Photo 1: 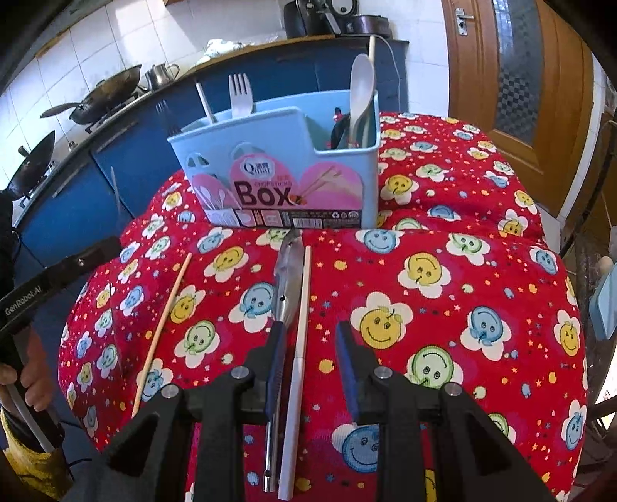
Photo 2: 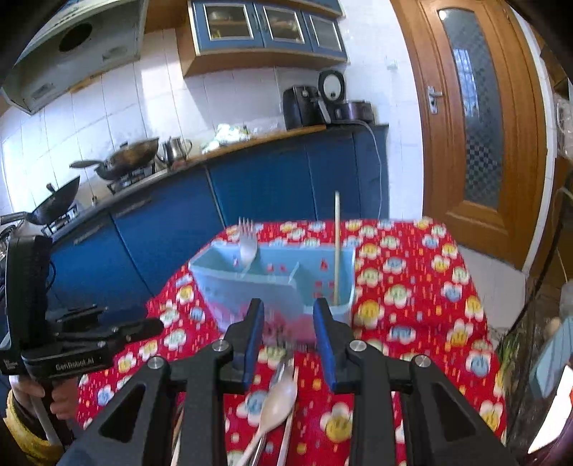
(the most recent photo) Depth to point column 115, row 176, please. approx. 64.8 cm
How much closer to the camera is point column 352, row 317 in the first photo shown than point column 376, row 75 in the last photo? 91.3 cm
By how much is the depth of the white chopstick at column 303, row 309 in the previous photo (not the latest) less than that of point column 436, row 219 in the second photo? 109.5 cm
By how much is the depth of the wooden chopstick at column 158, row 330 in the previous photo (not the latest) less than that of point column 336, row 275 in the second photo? 6.4 cm
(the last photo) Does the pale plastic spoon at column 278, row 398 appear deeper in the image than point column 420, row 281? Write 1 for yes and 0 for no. 0
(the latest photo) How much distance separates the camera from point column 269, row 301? approx. 21.4 cm
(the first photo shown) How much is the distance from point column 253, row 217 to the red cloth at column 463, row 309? approx. 19.4 cm
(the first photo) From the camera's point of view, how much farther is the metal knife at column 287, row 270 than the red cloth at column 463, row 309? approx. 4.7 cm
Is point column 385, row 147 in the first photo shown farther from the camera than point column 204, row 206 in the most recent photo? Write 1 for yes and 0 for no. 0
